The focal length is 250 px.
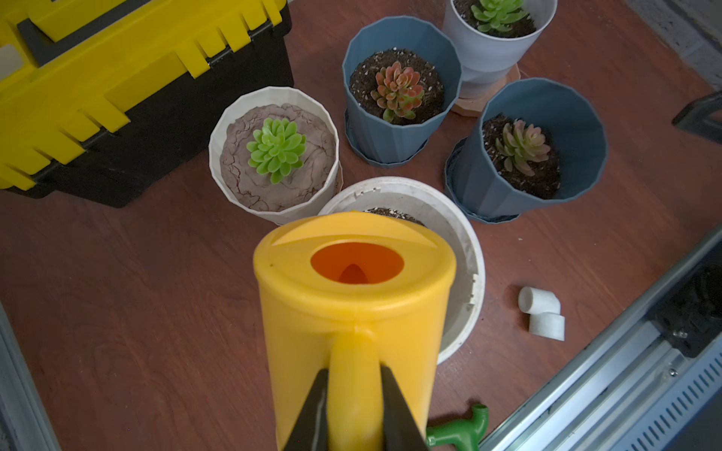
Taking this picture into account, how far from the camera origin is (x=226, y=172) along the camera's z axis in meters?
0.29

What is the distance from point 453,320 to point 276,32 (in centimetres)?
36.9

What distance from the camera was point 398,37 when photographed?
12.79 inches

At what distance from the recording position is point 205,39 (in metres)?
0.27

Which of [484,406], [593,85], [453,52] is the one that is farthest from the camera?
[593,85]

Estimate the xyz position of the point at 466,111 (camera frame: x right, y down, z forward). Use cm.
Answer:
(18.0, -18.3, 41.0)

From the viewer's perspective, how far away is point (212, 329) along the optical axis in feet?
1.16

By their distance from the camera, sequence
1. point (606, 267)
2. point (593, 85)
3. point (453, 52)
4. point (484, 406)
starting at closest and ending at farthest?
1. point (453, 52)
2. point (484, 406)
3. point (606, 267)
4. point (593, 85)

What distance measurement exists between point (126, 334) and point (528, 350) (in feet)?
1.84

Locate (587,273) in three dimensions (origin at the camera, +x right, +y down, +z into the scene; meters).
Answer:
(0.345, 0.056, 0.376)

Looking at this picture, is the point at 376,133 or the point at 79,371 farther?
the point at 79,371

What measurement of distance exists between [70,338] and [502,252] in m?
0.63

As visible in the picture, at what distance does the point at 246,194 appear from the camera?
287mm

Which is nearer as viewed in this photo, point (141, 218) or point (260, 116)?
point (260, 116)

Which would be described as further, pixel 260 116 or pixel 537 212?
pixel 537 212

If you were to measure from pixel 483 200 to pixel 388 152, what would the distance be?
0.445 ft

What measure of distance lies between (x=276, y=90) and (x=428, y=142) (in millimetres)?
240

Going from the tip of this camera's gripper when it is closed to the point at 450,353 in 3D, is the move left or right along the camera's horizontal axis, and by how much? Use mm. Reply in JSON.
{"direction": "right", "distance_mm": 81}

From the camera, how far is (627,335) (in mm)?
359

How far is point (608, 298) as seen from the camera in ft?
1.21

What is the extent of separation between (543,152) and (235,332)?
1.480 ft

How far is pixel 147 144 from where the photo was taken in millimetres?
327

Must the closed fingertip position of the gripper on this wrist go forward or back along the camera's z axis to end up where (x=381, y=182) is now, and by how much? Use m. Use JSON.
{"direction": "forward", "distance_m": 0.152}

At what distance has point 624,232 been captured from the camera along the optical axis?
0.39m

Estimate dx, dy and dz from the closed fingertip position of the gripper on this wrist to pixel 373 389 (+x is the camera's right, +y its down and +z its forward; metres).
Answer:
(0.004, -0.016, -0.035)

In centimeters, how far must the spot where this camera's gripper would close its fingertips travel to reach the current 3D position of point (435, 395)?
31.0

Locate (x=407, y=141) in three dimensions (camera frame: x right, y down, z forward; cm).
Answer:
(6.4, -10.5, 31.1)
